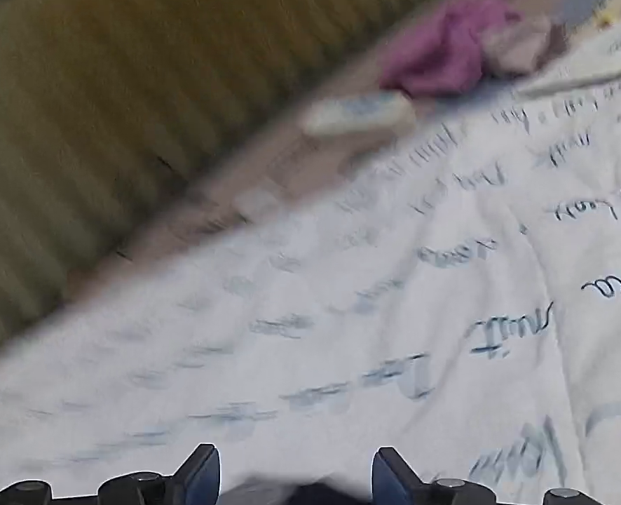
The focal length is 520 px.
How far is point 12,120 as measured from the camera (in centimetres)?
80.8

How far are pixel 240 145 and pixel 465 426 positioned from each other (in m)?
0.933

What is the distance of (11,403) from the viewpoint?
0.501 meters

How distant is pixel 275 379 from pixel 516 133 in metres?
0.230

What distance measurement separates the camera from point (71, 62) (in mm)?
855

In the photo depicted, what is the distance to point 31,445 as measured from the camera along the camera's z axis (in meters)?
0.396

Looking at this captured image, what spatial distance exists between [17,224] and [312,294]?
28.53 inches

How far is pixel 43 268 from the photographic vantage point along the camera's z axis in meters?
0.854

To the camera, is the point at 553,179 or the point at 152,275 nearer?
the point at 553,179

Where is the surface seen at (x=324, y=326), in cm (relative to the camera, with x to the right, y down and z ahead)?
(0.8, 4.2, 29.4)

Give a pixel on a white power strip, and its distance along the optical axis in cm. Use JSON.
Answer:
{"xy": [357, 113], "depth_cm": 67.6}

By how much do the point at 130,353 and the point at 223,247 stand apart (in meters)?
0.131

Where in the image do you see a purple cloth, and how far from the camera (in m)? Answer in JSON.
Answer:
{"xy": [441, 50], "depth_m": 0.660}

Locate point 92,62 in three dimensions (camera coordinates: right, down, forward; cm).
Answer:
(-39.8, -37.0, 87.7)

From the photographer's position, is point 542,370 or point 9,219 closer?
point 542,370

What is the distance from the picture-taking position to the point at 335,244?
0.364 meters

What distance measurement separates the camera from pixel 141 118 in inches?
36.97

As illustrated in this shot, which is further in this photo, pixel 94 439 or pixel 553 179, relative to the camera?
pixel 94 439

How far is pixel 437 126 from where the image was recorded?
0.398 meters
